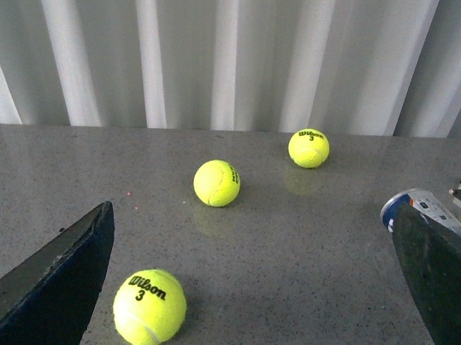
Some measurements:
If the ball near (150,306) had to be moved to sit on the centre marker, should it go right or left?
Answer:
right
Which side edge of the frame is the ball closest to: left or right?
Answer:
left
